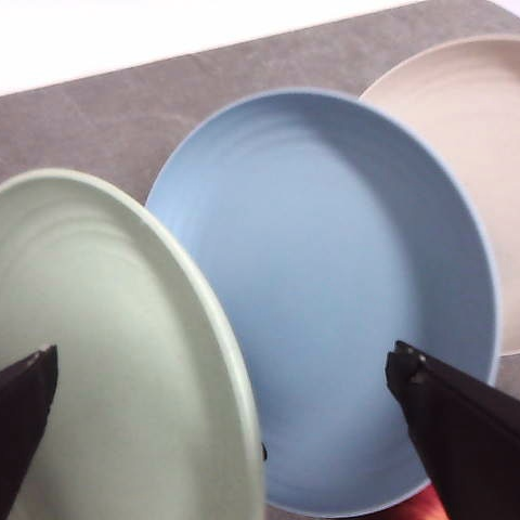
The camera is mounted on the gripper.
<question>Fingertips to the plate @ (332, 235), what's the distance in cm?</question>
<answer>12.1</answer>
